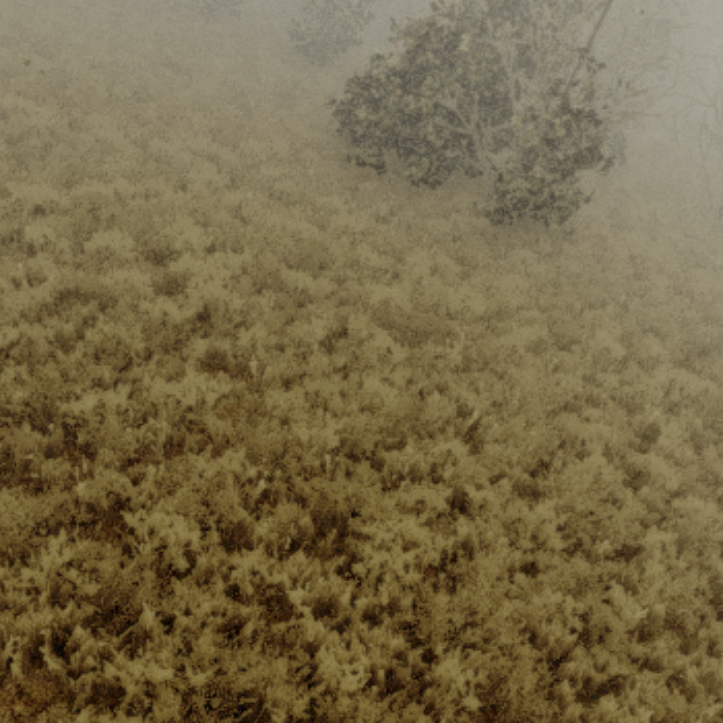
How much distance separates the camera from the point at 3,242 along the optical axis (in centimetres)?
950

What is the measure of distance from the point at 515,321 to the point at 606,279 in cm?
344

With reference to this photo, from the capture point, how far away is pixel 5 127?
40.2 feet

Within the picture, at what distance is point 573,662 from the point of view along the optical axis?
5.42m

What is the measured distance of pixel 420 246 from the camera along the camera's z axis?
12.1m

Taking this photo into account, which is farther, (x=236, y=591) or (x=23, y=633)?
(x=236, y=591)

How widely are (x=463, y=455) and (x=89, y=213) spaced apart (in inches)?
249

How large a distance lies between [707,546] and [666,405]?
308 centimetres

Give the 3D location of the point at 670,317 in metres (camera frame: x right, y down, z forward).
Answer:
(5.72, -0.82, 11.83)

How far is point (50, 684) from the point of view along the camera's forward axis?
15.5 feet

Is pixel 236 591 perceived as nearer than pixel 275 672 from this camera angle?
No

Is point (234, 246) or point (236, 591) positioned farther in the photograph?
point (234, 246)

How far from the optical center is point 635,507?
7.11m

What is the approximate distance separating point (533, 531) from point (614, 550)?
3.66 ft

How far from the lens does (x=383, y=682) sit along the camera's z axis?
4992mm

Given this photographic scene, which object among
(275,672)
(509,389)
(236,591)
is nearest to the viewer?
(275,672)

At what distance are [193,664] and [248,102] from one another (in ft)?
52.3

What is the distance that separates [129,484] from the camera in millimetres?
5951

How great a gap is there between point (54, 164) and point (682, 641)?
11.3 meters

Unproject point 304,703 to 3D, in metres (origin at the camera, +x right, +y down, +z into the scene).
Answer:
(-0.39, 2.40, 4.71)

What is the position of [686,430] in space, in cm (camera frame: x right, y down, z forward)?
(469, 99, 921)

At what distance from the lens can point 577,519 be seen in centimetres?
687

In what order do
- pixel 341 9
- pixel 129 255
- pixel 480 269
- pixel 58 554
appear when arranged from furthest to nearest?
pixel 341 9 → pixel 480 269 → pixel 129 255 → pixel 58 554
